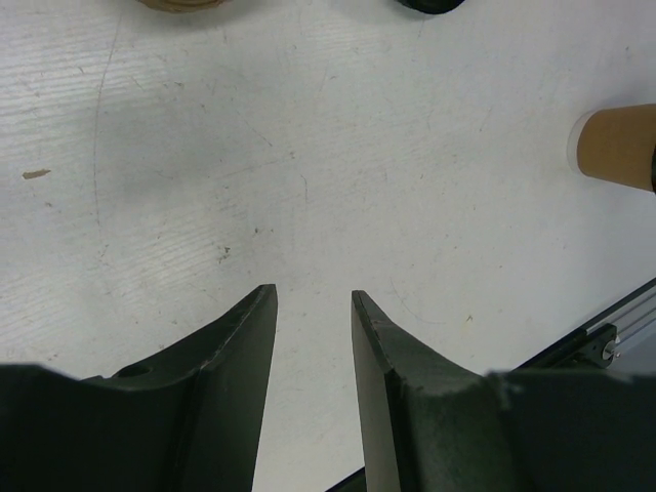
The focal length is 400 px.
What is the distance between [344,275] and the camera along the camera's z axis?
322 millimetres

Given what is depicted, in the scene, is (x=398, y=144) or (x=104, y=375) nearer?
(x=104, y=375)

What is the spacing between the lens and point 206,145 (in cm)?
24.6

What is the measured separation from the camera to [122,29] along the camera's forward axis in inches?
8.28

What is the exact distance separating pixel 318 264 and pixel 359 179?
71 mm

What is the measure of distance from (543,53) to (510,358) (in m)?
0.32

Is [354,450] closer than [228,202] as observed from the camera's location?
No

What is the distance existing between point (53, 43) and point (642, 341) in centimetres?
79.9

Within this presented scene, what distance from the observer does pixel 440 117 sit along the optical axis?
0.32m

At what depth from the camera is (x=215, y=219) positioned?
0.26 metres

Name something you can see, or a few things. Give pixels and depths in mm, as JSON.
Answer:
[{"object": "coffee cup", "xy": [615, 147], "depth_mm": 360}]

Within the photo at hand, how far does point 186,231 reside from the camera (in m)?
0.26

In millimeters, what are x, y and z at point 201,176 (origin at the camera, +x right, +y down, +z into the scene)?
(-77, -46, 251)

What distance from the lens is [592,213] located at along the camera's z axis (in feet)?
1.50

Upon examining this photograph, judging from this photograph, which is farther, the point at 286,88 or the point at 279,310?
the point at 279,310

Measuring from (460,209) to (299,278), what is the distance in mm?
162

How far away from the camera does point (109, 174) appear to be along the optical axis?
0.744 feet

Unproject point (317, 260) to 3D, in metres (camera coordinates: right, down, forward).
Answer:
(-0.007, 0.008, 0.307)
